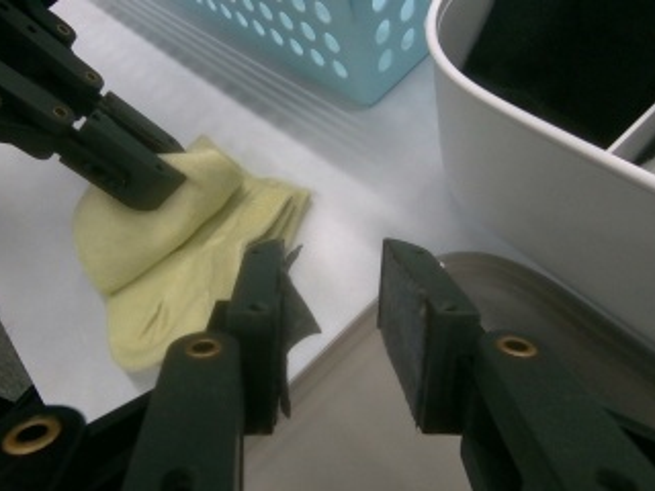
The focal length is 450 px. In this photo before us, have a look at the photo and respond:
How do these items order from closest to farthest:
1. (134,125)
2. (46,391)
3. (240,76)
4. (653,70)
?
(653,70)
(134,125)
(46,391)
(240,76)

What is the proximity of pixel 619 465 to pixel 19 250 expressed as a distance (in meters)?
0.268

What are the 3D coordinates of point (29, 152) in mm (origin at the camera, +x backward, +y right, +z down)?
(-142, -100, -31)

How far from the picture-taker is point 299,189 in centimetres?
20.1

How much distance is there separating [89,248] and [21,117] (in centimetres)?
6.1

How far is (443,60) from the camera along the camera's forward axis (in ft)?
0.383

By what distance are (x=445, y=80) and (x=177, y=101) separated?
18.0cm

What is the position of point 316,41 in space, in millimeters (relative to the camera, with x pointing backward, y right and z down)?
(-196, -5, -90)

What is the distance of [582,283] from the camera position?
5.81 inches

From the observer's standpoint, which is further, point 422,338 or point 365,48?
point 365,48

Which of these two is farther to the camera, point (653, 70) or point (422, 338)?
point (653, 70)

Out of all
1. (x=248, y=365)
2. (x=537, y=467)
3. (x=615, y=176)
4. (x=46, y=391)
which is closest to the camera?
(x=537, y=467)

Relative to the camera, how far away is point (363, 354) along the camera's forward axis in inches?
6.41

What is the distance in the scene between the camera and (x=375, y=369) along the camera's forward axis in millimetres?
160

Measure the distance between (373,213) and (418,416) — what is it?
0.121 meters

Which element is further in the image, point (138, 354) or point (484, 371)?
point (138, 354)

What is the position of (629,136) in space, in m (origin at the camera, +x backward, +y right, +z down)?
(-0.120, 0.077, -0.028)

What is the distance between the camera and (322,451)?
5.98 inches

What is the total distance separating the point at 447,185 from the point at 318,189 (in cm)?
5.6

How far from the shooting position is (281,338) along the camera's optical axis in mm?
78

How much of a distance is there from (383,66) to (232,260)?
0.109 metres

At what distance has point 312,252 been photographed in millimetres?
190

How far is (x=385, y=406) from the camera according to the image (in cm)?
15.4
